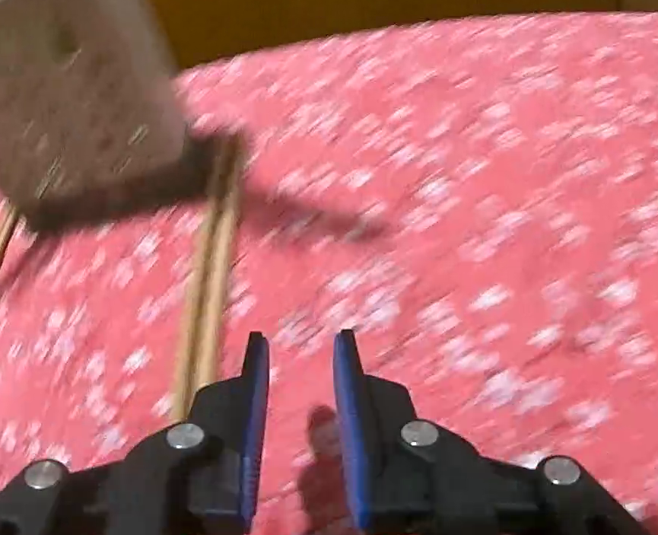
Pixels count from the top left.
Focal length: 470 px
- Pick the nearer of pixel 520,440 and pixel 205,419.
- Pixel 205,419
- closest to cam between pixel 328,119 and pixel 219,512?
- Pixel 219,512
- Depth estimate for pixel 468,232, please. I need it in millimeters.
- 198 millimetres
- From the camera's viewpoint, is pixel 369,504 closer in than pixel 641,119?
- Yes
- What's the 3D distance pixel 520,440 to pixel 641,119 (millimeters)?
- 207 millimetres
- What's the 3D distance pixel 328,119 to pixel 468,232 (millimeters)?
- 119 millimetres
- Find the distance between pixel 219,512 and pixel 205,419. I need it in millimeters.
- 23 millimetres
